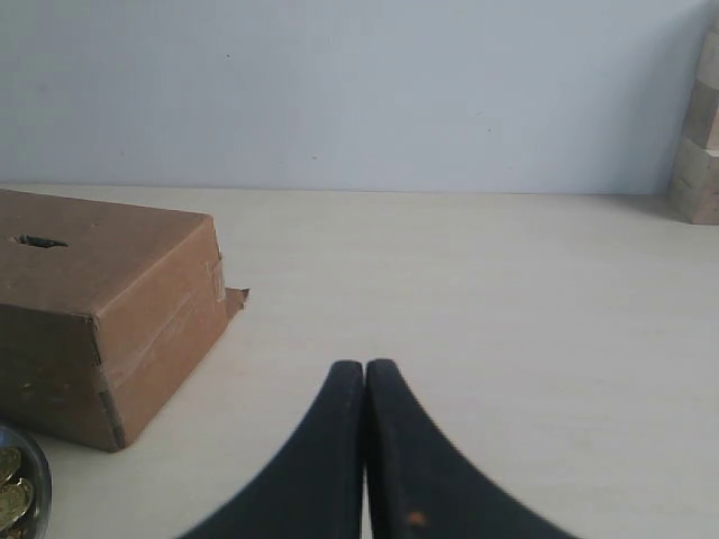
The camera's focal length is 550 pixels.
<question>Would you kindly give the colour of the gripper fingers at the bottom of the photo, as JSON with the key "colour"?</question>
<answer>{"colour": "black"}</answer>
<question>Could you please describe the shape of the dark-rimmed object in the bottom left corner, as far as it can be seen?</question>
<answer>The visible part of its rim is curved, as if it were round.</answer>
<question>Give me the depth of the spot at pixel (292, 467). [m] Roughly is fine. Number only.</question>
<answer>0.08</answer>
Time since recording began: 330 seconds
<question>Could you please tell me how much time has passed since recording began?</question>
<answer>It has been 330 seconds since recording began.</answer>
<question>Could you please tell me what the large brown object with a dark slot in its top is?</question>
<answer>A cardboard box</answer>
